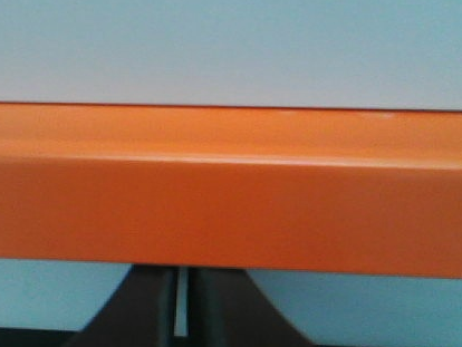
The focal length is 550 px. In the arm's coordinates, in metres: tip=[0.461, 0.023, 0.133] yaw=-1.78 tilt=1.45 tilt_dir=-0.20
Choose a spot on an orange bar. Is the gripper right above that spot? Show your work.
Orange bar: pixel (183, 204)
Going straight down, the gripper lands at: (188, 268)
Offset right in the picture ≈ -0.001 m
Offset up in the picture ≈ -0.019 m, ignoring height (the point only appears above the landing spot because of the viewpoint)
Picture right, in the arm's axes = (cos(yaw), sin(yaw)) = (cos(-1.78), sin(-1.78)) = (-0.208, -0.978)
Picture up, in the arm's axes = (-sin(yaw), cos(yaw)) = (0.978, -0.208)
Move = offset right × picture right + offset up × picture up = -0.001 × (-0.208, -0.978) + (-0.019) × (0.978, -0.208) = (-0.018, 0.005) m
Target = tip + move = (0.461, 0.023) + (-0.018, 0.005) = (0.443, 0.028) m
Distance to move = √((-0.018)² + 0.005²) = 0.019 m
Lined up (within 0.02 m)? 0.019 < 0.02, so yes
